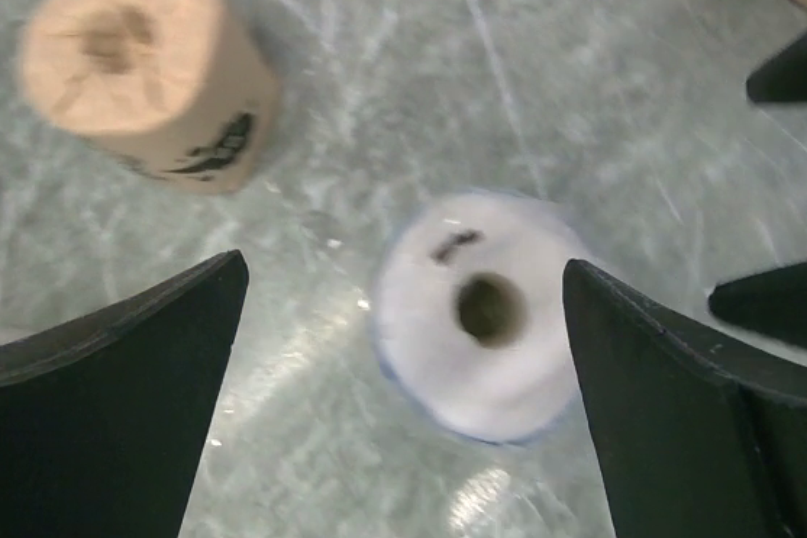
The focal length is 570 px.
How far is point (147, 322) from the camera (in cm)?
9.8
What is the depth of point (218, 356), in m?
0.131
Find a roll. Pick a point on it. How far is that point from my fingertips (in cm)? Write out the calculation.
Where the fingertips would meet: pixel (401, 269), depth ≈ 14.9 cm
Roll: pixel (470, 328), depth ≈ 25.8 cm
Forward = object depth − fingertip depth = 25.8 − 14.9 = 10.9 cm
Right of the fingertips ≈ 2.7 cm
Down from the fingertips ≈ 4.0 cm
Distance = √(forward² + right² + down²) = √(10.9² + 2.7² + 4.0²) = 11.9 cm
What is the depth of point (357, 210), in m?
0.375
